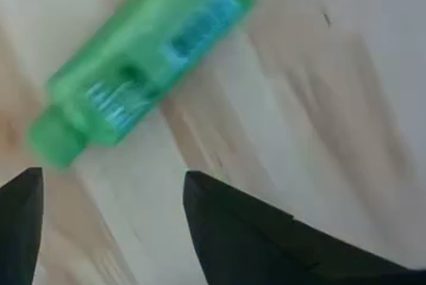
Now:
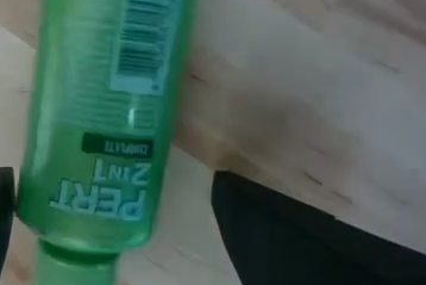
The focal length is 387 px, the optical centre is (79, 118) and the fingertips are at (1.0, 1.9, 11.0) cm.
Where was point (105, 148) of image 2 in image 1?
[137, 78]
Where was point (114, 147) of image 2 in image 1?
[141, 82]
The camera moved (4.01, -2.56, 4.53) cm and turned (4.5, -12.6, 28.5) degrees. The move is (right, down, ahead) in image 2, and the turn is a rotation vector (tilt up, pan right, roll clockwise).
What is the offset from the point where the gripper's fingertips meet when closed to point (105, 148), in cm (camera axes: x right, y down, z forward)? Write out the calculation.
In image 1: (137, 78)
Lens distortion: small
With the camera's turn undone = (137, 78) rotated by (-4.5, 12.6, -28.5) degrees = (204, 61)
Disparity in x = 204 − 105 = 99 px
Pixels from centre = 204 − 79 = 125 px
Depth = (focal length × move right − pixels from centre × move ahead) ÷ disparity = (387 × 4.01 − 125 × 4.53) ÷ 99 = (1551.87 − 566.25) ÷ 99 = 985.62 ÷ 99 = 10.0 cm
Right of the camera = (x − centre x) × depth ÷ focal length = (105 − 79) × 10.0 ÷ 387 = 0.7 cm
Down from the camera = (y − centre y) × depth ÷ focal length = (148 − 118) × 10.0 ÷ 387 = 0.8 cm
From the fingertips = (right, down, depth) − fingertips = (0.7, 0.8, 10.0) − (1.0, 1.9, 11.0) = (-0.3, -1.1, -1.0) cm
Between the fingers? maybe
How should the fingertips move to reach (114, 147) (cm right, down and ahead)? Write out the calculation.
In image 1: (141, 82)
Lens distortion: small
With the camera's turn undone = (141, 82) rotated by (-4.5, 12.6, -28.5) degrees = (209, 62)
Disparity in x = 209 − 114 = 95 px
Pixels from centre = 209 − 79 = 130 px
Depth = (focal length × move right − pixels from centre × move ahead) ÷ disparity = (387 × 4.01 − 130 × 4.53) ÷ 95 = (1551.87 − 588.9) ÷ 95 = 962.97 ÷ 95 = 10.1 cm
Right of the camera = (x − centre x) × depth ÷ focal length = (114 − 79) × 10.1 ÷ 387 = 0.9 cm
Down from the camera = (y − centre y) × depth ÷ focal length = (147 − 118) × 10.1 ÷ 387 = 0.8 cm
From the fingertips = (right, down, depth) − fingertips = (0.9, 0.8, 10.1) − (1.0, 1.9, 11.0) = (-0.1, -1.1, -0.9) cm
Between the fingers? maybe
